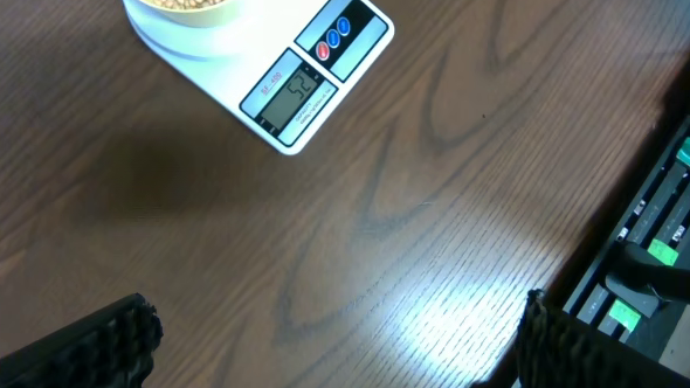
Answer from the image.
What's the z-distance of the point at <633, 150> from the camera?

35.3 centimeters

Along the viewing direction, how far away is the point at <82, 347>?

6.9 centimeters

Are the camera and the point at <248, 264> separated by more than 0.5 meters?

No

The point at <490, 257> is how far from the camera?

33.6 centimeters

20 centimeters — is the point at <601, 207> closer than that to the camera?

No

